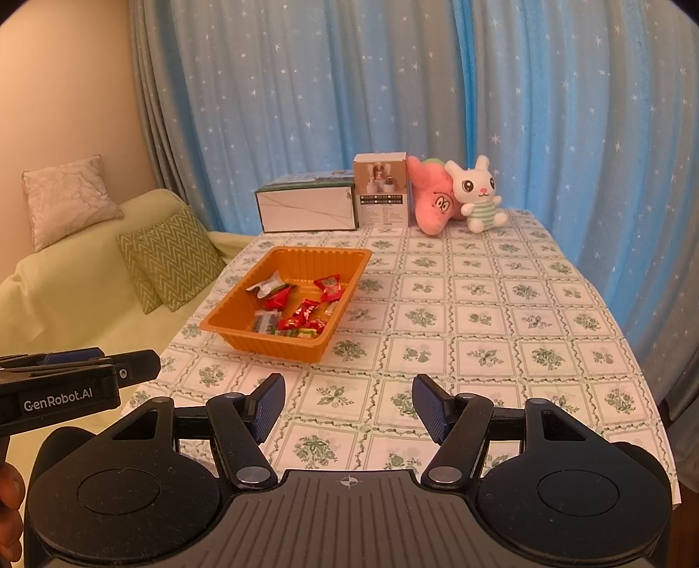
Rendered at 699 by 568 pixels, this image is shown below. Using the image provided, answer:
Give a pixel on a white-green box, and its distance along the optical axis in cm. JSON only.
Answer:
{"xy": [306, 208], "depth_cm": 84.6}

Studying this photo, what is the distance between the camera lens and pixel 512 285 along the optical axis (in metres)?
0.58

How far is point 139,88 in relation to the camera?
1196mm

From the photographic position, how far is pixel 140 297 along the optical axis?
4.135 feet

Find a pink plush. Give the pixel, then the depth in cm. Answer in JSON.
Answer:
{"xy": [435, 201], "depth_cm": 78.0}

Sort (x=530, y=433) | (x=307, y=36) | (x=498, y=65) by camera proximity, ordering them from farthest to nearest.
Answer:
(x=307, y=36)
(x=498, y=65)
(x=530, y=433)

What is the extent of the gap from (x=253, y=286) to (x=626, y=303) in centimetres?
127.4

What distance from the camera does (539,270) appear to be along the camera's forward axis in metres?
0.60

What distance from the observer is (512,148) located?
0.80 metres

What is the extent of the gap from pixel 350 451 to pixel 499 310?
1.140 feet

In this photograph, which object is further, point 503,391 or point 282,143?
point 282,143

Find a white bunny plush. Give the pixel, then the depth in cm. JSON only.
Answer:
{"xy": [479, 195], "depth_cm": 72.0}

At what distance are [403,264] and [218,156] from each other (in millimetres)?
1159

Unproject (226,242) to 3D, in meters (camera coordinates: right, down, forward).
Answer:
(-0.563, -0.279, 1.429)

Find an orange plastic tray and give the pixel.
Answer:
(227,323)

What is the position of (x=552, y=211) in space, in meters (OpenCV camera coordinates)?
(0.668, -0.297, 0.891)

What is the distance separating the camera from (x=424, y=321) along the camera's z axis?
0.53m

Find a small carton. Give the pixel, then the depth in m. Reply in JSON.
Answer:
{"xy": [382, 190], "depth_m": 0.796}

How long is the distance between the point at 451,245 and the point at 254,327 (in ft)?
1.55

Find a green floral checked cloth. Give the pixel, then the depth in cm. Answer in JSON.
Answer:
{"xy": [503, 332], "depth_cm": 47.9}

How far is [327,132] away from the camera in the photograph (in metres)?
1.07

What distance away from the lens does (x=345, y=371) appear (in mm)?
461

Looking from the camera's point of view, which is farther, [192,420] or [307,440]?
[307,440]
